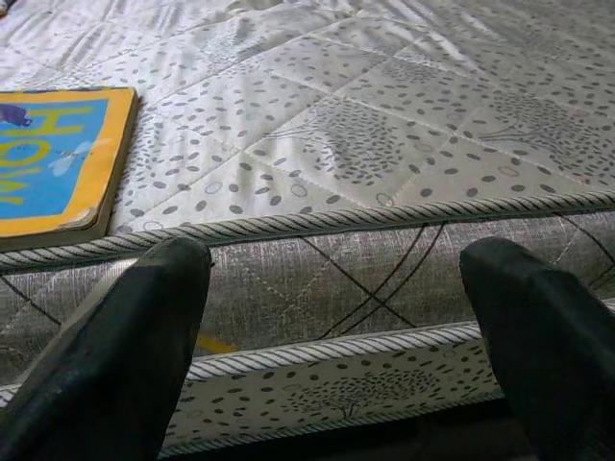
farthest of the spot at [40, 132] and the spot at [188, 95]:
the spot at [188, 95]
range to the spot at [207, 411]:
24.2 centimetres
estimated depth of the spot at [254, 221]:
20.2 centimetres
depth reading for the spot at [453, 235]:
20.9 centimetres
